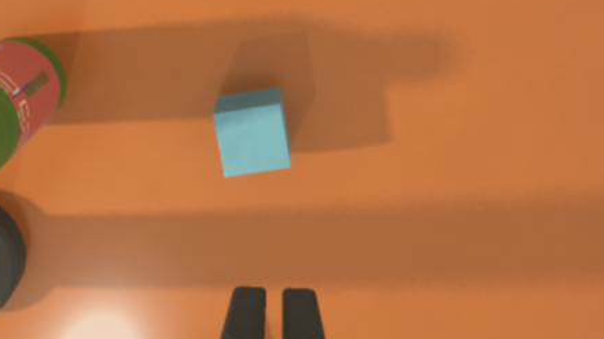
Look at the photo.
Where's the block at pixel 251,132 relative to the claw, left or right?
left
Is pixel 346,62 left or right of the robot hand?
right
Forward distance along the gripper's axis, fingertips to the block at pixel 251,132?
29.5 cm
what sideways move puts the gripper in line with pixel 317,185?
right by 2.4 cm
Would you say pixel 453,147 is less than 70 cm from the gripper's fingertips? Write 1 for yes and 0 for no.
1
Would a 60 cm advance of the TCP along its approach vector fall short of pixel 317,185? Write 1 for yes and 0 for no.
0
